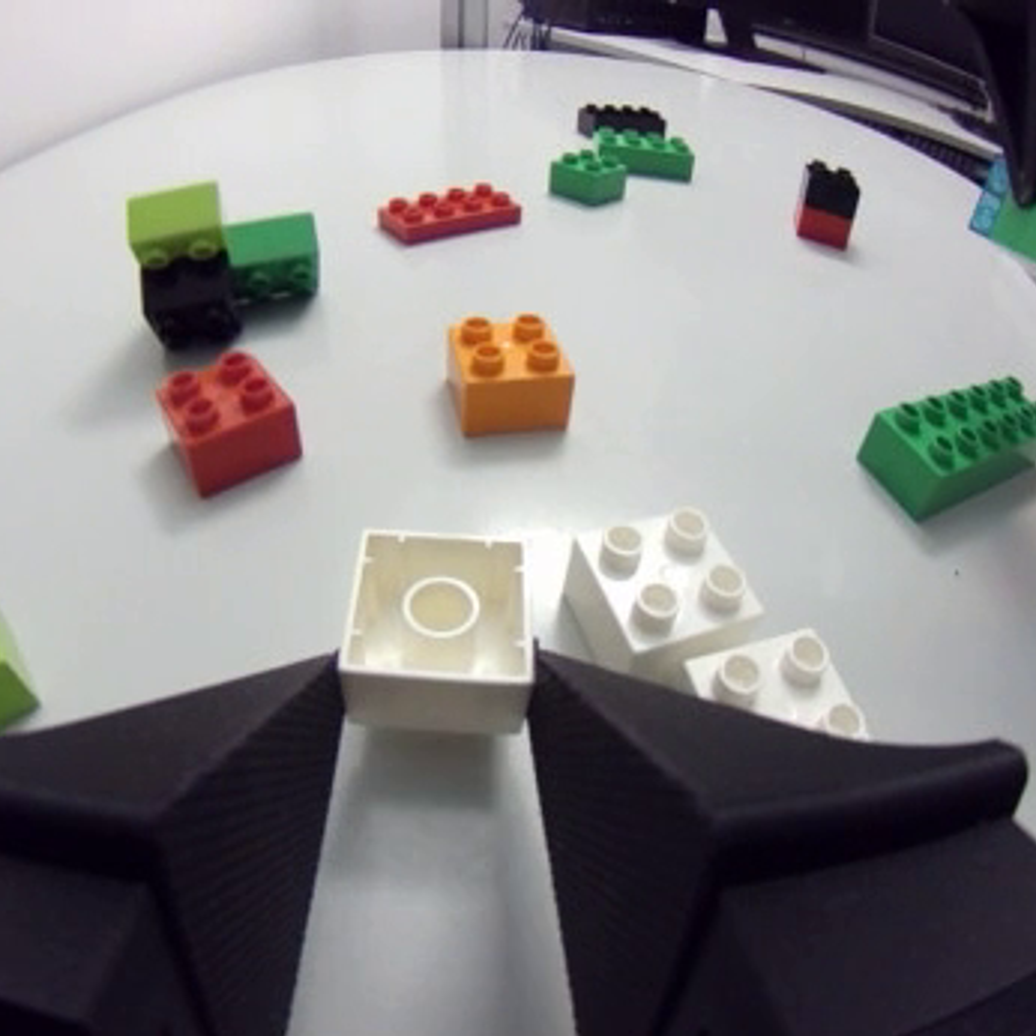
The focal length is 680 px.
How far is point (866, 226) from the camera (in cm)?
35.5
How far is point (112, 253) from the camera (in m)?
0.311
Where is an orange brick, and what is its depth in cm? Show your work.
Location: (510, 375)
Opposite edges: (450, 378), (572, 371)
Span in pixels = sqrt((572 - 450)^2 + (378 - 371)^2) = 122 px
True span ≈ 3.4 cm
Depth = focal length * true span / span in pixels = 680 * 3.4 / 122 = 19.0 cm
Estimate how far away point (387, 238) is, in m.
0.302
